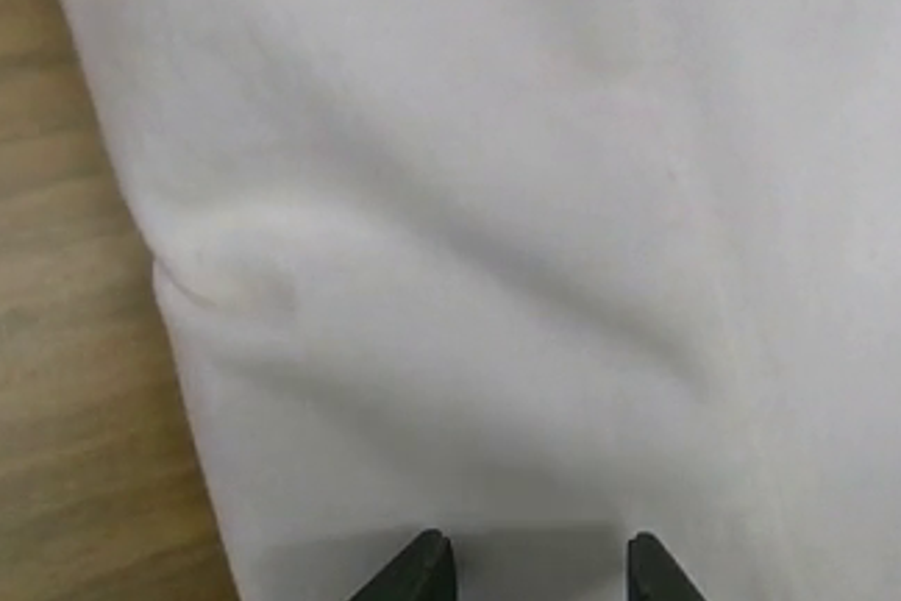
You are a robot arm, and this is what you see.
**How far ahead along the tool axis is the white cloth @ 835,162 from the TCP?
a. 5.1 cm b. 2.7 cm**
a

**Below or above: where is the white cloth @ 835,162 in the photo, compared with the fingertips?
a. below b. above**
b

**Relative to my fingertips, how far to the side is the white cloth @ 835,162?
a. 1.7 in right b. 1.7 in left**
a

